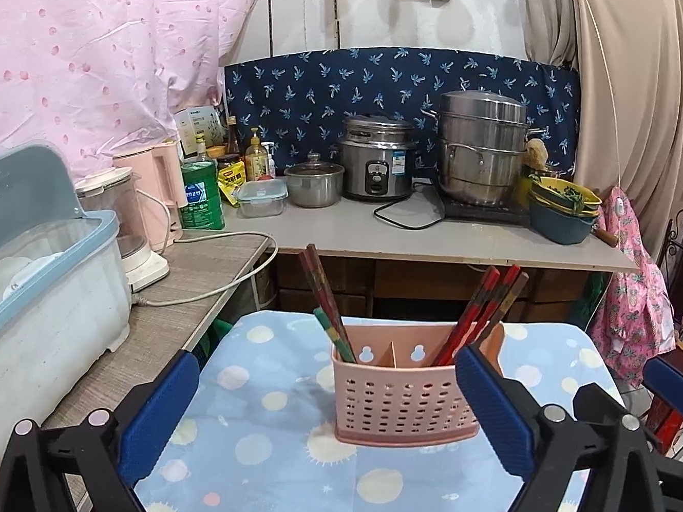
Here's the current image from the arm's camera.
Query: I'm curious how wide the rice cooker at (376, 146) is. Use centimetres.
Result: 23.4 centimetres
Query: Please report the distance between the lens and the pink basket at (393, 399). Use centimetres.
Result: 28.7 centimetres
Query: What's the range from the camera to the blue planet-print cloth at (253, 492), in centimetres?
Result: 27.5 centimetres
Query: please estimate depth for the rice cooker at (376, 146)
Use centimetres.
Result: 89.1 centimetres
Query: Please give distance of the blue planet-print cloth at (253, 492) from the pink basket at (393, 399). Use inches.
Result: 7.6 inches
